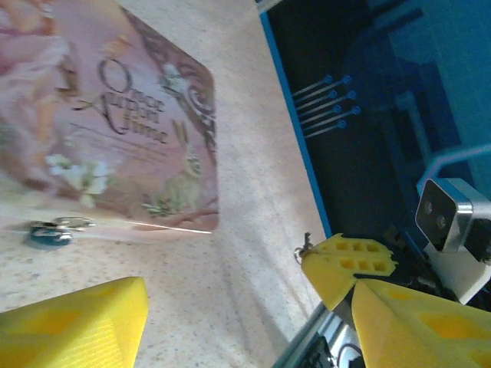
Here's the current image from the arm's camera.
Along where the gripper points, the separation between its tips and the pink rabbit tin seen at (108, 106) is 5.6 inches.
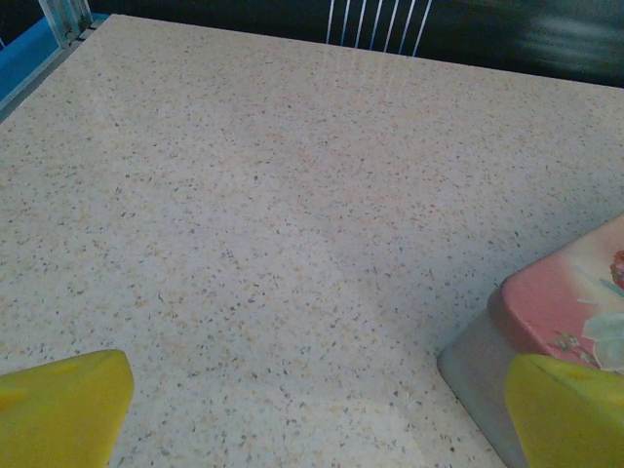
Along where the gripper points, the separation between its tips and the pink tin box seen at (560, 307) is 2.4 inches.
